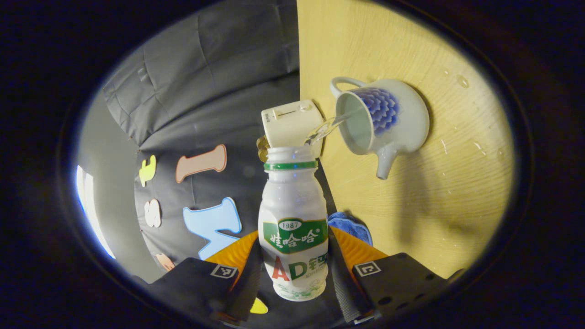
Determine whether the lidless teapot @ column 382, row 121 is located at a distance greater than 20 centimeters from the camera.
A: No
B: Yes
A
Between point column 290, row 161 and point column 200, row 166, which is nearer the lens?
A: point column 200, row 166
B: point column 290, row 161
B
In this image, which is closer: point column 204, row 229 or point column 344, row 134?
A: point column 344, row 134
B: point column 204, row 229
A
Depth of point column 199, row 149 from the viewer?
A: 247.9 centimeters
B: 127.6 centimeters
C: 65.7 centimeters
C
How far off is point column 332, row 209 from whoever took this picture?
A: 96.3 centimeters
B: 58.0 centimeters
B
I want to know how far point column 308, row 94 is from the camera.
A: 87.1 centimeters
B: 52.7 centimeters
B
